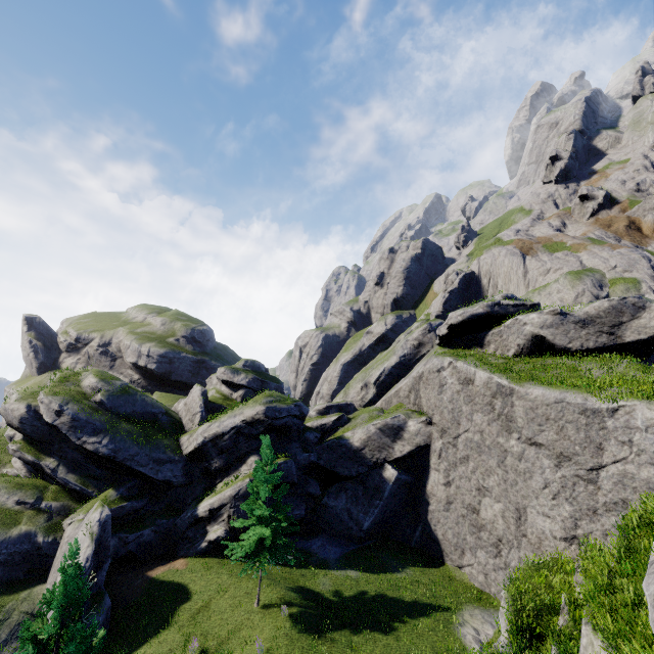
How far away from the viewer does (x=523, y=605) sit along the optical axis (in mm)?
15672

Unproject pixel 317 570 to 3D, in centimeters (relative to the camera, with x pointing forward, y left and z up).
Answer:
(2633, 78, -1962)

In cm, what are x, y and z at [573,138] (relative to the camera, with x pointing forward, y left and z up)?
(7844, -5920, 4522)

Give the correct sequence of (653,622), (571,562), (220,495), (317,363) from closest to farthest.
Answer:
(653,622)
(571,562)
(220,495)
(317,363)

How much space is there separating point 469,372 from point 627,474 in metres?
12.2

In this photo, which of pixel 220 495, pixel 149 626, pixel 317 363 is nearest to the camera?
pixel 149 626

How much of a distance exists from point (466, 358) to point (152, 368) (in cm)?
4612

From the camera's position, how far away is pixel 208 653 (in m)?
18.9

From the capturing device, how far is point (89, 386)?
31516 mm

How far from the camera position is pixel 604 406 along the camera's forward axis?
60.2ft

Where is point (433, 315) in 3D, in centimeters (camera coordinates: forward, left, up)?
(5384, -1758, 194)

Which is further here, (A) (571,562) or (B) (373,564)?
(B) (373,564)

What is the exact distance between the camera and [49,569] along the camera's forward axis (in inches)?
990

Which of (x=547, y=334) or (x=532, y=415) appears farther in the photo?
(x=547, y=334)

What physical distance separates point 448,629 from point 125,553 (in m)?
24.8

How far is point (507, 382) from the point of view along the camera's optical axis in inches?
970

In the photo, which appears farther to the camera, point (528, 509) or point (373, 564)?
point (373, 564)

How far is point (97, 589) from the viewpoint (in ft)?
72.5

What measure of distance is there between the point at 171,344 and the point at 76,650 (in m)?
50.5

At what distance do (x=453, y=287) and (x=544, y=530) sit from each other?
40180 mm

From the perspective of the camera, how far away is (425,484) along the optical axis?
3194 cm

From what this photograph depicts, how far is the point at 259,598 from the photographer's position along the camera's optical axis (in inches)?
838

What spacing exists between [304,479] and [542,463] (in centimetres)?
1979
